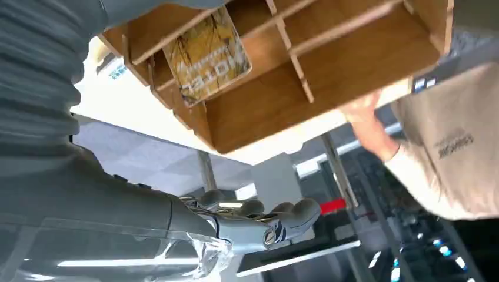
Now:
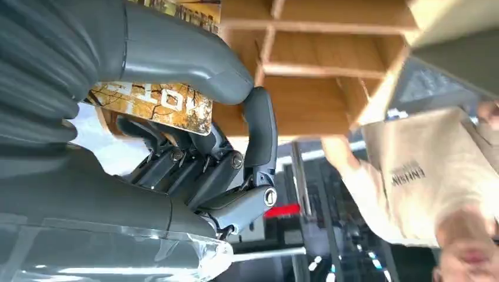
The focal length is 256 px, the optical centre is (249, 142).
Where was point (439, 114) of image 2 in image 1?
[475, 73]
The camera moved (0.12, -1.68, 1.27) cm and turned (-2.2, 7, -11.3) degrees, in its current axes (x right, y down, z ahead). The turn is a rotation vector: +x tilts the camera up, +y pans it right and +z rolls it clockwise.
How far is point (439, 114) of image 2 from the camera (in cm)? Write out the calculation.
In image 1: (475, 73)
Lens distortion: small
With the camera's turn undone = (475, 73) rotated by (2.2, -7, 11.3) degrees = (435, 108)
Parallax in y = 108 - 114 = -6 px, too small to triangulate
Depth by eye ≈ 74.8 cm
